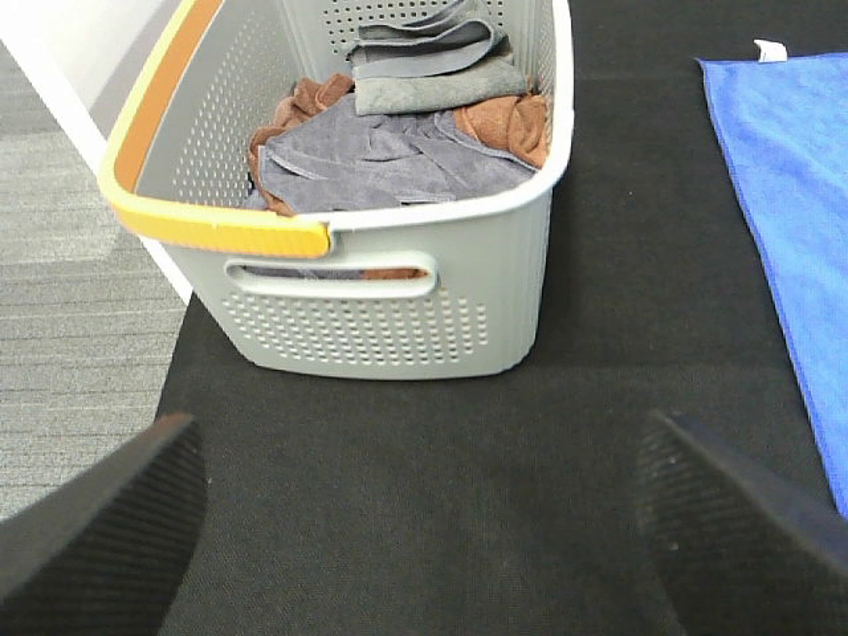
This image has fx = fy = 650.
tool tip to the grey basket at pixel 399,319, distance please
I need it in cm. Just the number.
28.2

